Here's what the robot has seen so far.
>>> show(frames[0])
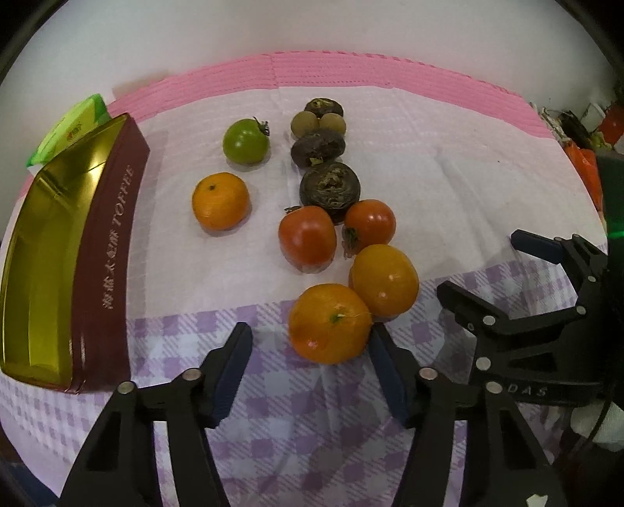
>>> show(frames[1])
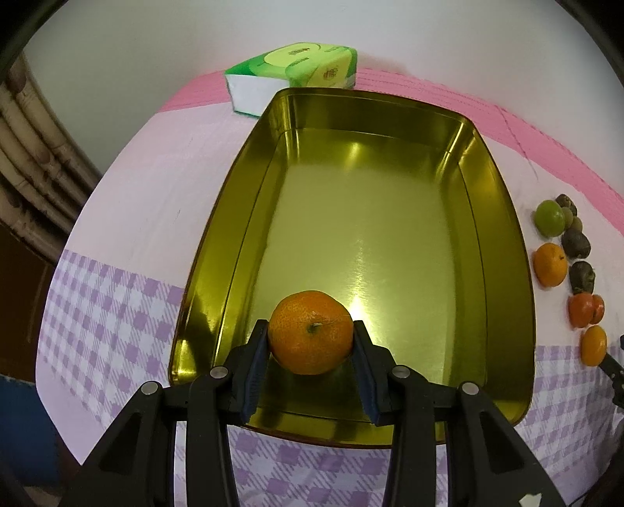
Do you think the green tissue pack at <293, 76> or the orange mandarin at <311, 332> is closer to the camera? The orange mandarin is closest.
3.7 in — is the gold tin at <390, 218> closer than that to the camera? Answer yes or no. no
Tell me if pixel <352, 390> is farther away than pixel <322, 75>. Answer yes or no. no
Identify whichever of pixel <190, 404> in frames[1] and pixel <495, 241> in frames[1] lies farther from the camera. That's pixel <495, 241> in frames[1].
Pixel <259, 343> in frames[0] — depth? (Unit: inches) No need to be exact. 5 in from the camera.
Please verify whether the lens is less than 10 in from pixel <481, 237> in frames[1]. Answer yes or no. yes
